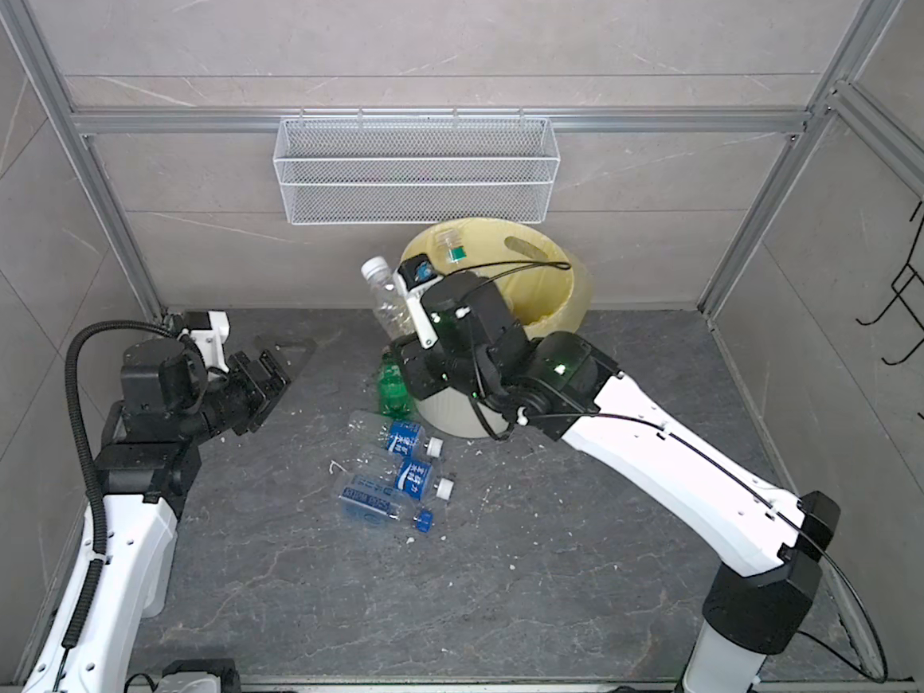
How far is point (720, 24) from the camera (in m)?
0.848
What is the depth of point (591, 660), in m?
0.804
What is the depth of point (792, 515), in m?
0.444
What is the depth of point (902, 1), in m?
0.796
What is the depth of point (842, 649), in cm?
81.5
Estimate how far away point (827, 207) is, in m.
0.953
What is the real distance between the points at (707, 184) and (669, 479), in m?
0.789
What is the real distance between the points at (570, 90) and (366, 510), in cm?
73.0
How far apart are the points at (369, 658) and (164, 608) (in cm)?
30.7
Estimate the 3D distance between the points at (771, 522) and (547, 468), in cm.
56.1
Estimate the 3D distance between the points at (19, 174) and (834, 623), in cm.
134.5
